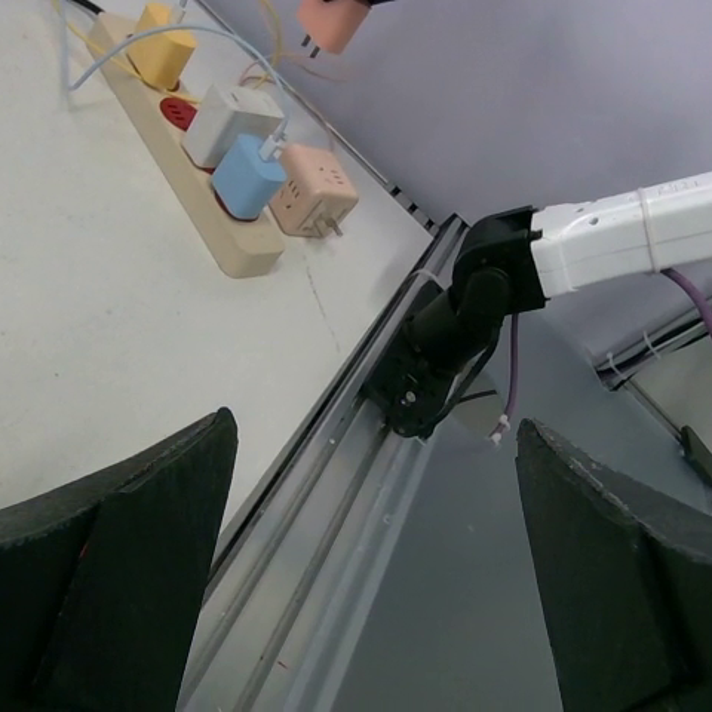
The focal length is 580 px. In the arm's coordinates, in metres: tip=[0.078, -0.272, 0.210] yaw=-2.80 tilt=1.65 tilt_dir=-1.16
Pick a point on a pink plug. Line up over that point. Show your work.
Pink plug: at (330, 22)
Spot straight below the gripper: (106, 642)
Gap right in the image ≈ -0.037 m (measured in the arm's xy plane; from this camera angle, the point appears right of the landing spot)
Gap up in the image ≈ 0.375 m
Image right, in the arm's axes = (cos(yaw), sin(yaw)) = (cos(-2.80), sin(-2.80)) = (-0.942, -0.335)
Image up, in the arm's axes = (-sin(yaw), cos(yaw)) = (0.335, -0.942)
Move = gap right × image right + gap up × image up = -0.037 × (-0.942, -0.335) + 0.375 × (0.335, -0.942) = (0.160, -0.341) m
Goal = tip + move = (0.078, -0.272) + (0.160, -0.341) = (0.238, -0.613) m
Distance to move = √(0.160² + (-0.341)²) = 0.377 m
Lined up to begin with (within 0.02 m)? 0.377 ≥ 0.02, so no
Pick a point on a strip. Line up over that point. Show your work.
Strip: at (245, 252)
Spot straight below the gripper: (106, 642)
Gap right in the image ≈ -0.006 m (measured in the arm's xy plane; from this camera angle, the point appears right of the landing spot)
Gap up in the image ≈ 0.262 m
Image right, in the arm's axes = (cos(yaw), sin(yaw)) = (cos(-2.80), sin(-2.80)) = (-0.942, -0.335)
Image up, in the arm's axes = (-sin(yaw), cos(yaw)) = (0.335, -0.942)
Move = gap right × image right + gap up × image up = -0.006 × (-0.942, -0.335) + 0.262 × (0.335, -0.942) = (0.093, -0.245) m
Goal = tip + move = (0.078, -0.272) + (0.093, -0.245) = (0.171, -0.517) m
Distance to move = √(0.093² + (-0.245)²) = 0.262 m
Lined up to begin with (within 0.02 m)? 0.262 ≥ 0.02, so no
